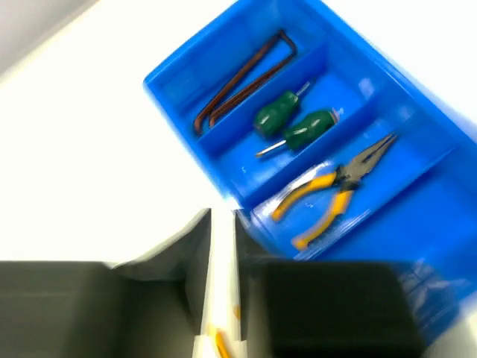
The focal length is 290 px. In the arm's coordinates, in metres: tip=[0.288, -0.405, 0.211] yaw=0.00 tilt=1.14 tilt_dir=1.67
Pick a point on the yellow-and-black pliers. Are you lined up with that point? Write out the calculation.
Yellow-and-black pliers: at (348, 175)
Going straight down, the gripper lands at: (265, 236)
Gap right in the image ~ 0.092 m
Gap up in the image ~ 0.062 m
Image right, in the arm's axes = (cos(yaw), sin(yaw)) = (cos(0.00), sin(0.00)) = (1.000, 0.000)
Image up, in the arm's axes = (-sin(yaw), cos(yaw)) = (0.000, 1.000)
Move = gap right * image right + gap up * image up = 0.092 * (1.000, 0.000) + 0.062 * (0.000, 1.000) = (0.092, 0.062) m
New position = tip + move = (0.288, -0.405) + (0.092, 0.062) = (0.380, -0.343) m
Distance to move = sqrt(0.092**2 + 0.062**2) = 0.111 m
Lined up (within 0.02 m)? 0.111 >= 0.02, so no
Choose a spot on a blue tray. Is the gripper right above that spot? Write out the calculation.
Blue tray: at (411, 212)
Going straight down, the gripper lands at: (265, 236)
Gap right in the image ~ 0.152 m
Gap up in the image ~ 0.022 m
Image right, in the arm's axes = (cos(yaw), sin(yaw)) = (cos(0.00), sin(0.00)) = (1.000, 0.000)
Image up, in the arm's axes = (-sin(yaw), cos(yaw)) = (0.000, 1.000)
Move = gap right * image right + gap up * image up = 0.152 * (1.000, 0.000) + 0.022 * (0.000, 1.000) = (0.152, 0.022) m
New position = tip + move = (0.288, -0.405) + (0.152, 0.022) = (0.440, -0.383) m
Distance to move = sqrt(0.152**2 + 0.022**2) = 0.154 m
Lined up (within 0.02 m)? 0.154 >= 0.02, so no
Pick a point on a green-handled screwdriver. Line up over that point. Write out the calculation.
Green-handled screwdriver: at (300, 134)
Going straight down, the gripper lands at: (265, 236)
Gap right in the image ~ 0.044 m
Gap up in the image ~ 0.105 m
Image right, in the arm's axes = (cos(yaw), sin(yaw)) = (cos(0.00), sin(0.00)) = (1.000, 0.000)
Image up, in the arm's axes = (-sin(yaw), cos(yaw)) = (0.000, 1.000)
Move = gap right * image right + gap up * image up = 0.044 * (1.000, 0.000) + 0.105 * (0.000, 1.000) = (0.044, 0.105) m
New position = tip + move = (0.288, -0.405) + (0.044, 0.105) = (0.332, -0.300) m
Distance to move = sqrt(0.044**2 + 0.105**2) = 0.114 m
Lined up to begin with (within 0.02 m)? 0.114 >= 0.02, so no
